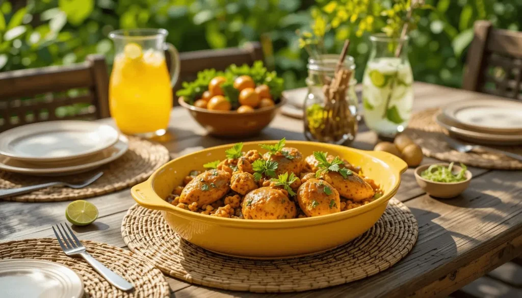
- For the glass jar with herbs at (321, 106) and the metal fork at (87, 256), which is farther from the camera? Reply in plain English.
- Measured from the camera, the farther of the glass jar with herbs at (321, 106) and the metal fork at (87, 256) is the glass jar with herbs.
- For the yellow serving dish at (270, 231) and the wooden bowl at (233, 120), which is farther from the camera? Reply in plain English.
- Measured from the camera, the farther of the yellow serving dish at (270, 231) and the wooden bowl at (233, 120) is the wooden bowl.
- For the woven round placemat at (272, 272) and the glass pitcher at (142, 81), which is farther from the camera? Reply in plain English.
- Measured from the camera, the farther of the woven round placemat at (272, 272) and the glass pitcher at (142, 81) is the glass pitcher.
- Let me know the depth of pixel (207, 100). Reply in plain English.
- Relative to the camera, pixel (207, 100) sits at a depth of 171.1 cm.
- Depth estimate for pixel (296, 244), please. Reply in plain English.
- In this image, the depth of pixel (296, 244) is roughly 115.8 cm.
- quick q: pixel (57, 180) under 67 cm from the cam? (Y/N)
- N
